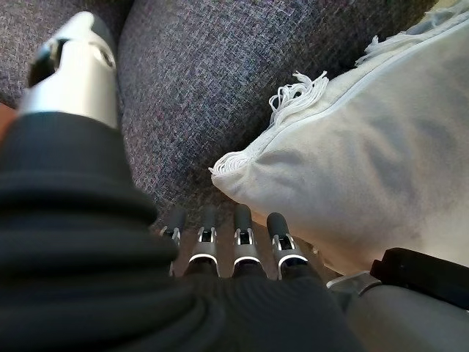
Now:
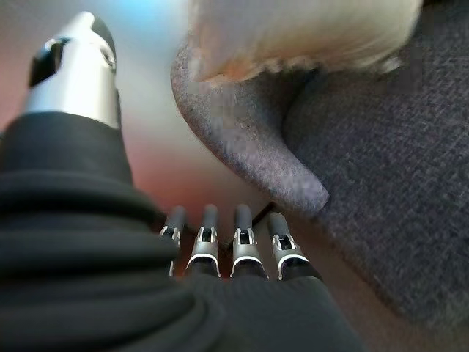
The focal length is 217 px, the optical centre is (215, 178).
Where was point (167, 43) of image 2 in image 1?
out of view
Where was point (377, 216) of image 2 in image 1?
[138, 128]
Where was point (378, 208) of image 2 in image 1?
[140, 118]
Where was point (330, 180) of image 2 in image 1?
[126, 91]
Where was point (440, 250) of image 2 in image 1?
[161, 158]
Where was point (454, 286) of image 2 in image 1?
[167, 193]
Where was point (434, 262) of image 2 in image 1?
[156, 171]
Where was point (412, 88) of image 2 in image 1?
out of view
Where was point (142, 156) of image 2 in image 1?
out of view
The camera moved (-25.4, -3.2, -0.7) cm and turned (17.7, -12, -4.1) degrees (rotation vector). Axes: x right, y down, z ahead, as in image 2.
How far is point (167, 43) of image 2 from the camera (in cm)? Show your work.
Match in image 1: out of view, so can't triangulate
Depth by eye ≈ 71.3 cm
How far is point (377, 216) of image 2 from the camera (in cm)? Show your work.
Match in image 1: (138, 128)
Lens distortion: small
With the camera's turn undone = (138, 128) rotated by (-17.7, 12, 4.1) degrees = (189, 193)
Disparity in x = 189 - 377 = -188 px
Pixels from centre = 189 - 215 = -26 px
Depth = (focal length · move right - pixels from centre · move ahead) / disparity = (217 · (-25.4) - (-26) · (-0.7)) / (-188) = (-5511.8 - 18.2) / (-188) = -5530 / (-188) = 29.4 cm
